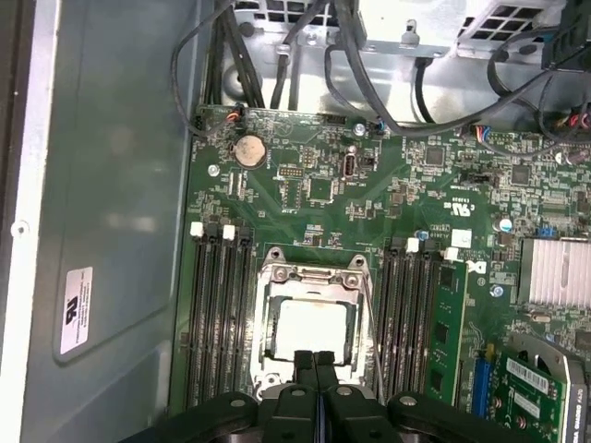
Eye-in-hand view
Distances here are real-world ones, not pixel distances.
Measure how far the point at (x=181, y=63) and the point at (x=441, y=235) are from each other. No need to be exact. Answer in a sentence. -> My estimate is 20 cm.
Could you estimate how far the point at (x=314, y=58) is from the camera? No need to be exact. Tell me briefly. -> Around 26 cm.
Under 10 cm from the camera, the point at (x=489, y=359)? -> no
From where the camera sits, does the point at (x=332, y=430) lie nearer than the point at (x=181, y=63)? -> yes
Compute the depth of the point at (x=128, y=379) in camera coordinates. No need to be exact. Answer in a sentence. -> That's 19 cm.
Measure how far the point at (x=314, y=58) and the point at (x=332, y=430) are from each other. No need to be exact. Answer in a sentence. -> My estimate is 24 cm.
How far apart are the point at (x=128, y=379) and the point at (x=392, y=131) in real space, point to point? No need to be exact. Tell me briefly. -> ~22 cm
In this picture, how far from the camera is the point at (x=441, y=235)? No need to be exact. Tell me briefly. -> Looks like 24 cm.
